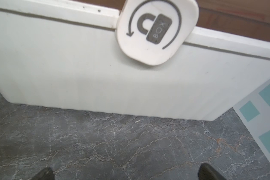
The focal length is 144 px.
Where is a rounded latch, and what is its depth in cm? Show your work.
Location: (157, 21)
Edges: (125, 2), (183, 41)
Apparent size = sqrt((183 - 125)**2 + (41 - 2)**2) = 70 px
Actual size ~ 5.2 cm
Depth = focal length * actual size / apparent size = 144 * 5.2 / 70 = 10.7 cm
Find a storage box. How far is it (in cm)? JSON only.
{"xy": [77, 72], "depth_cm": 14.6}
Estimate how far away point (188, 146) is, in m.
0.203
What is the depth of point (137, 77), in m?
0.153
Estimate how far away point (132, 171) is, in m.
0.169
